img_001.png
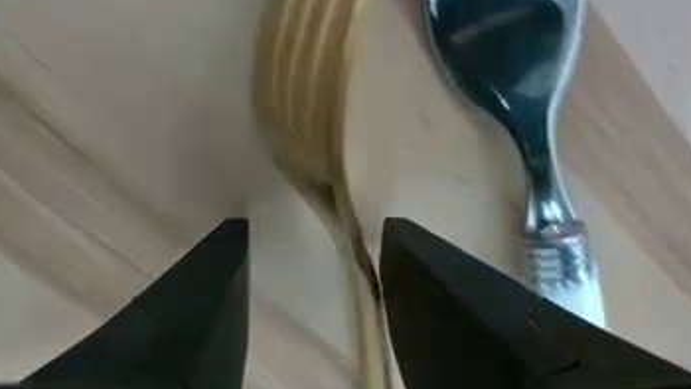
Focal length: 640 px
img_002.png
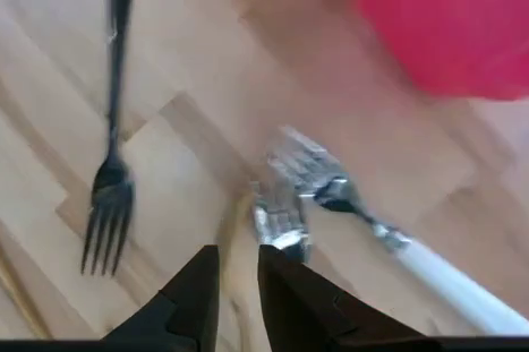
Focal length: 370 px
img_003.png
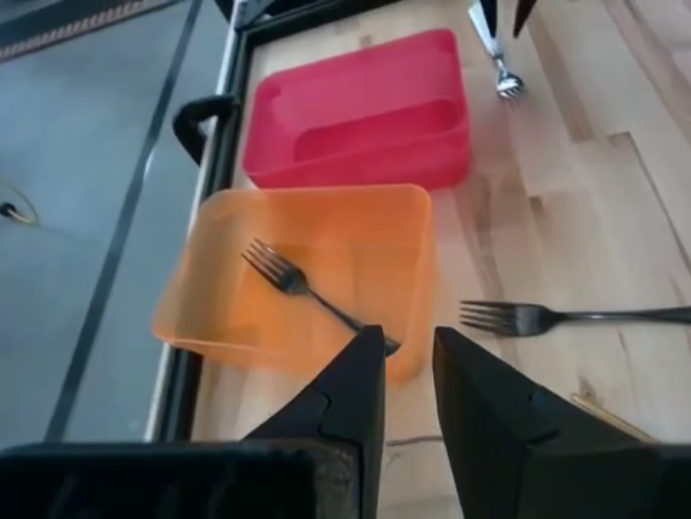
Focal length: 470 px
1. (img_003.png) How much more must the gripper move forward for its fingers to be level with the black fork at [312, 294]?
About 0.243 m
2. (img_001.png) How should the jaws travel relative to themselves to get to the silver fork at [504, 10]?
Right by 0.024 m, up by 0.040 m, forward by 0.000 m
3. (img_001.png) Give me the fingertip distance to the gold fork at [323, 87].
About 0.029 m
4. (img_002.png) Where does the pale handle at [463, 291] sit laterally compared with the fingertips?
Right by 0.114 m
